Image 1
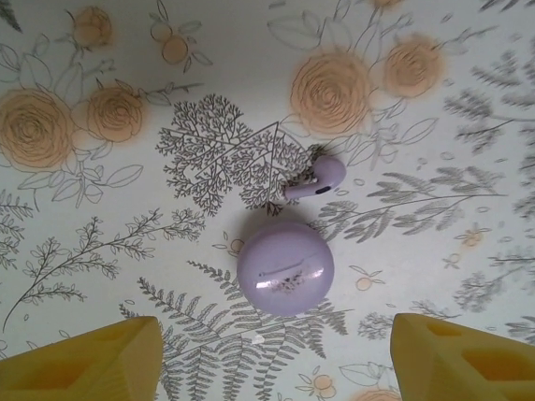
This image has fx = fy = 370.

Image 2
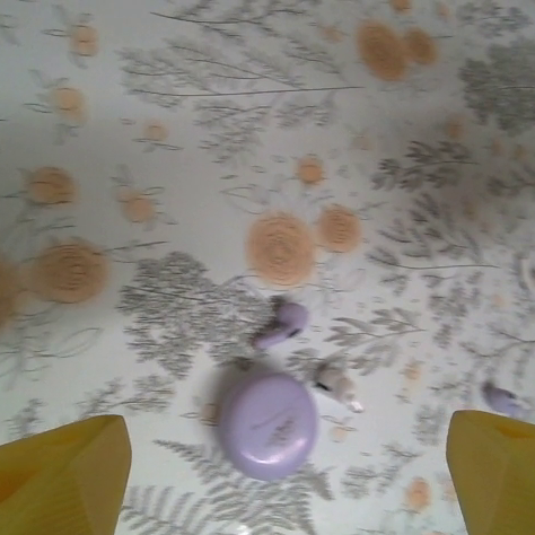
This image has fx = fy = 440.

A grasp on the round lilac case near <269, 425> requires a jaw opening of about 4.8 centimetres.
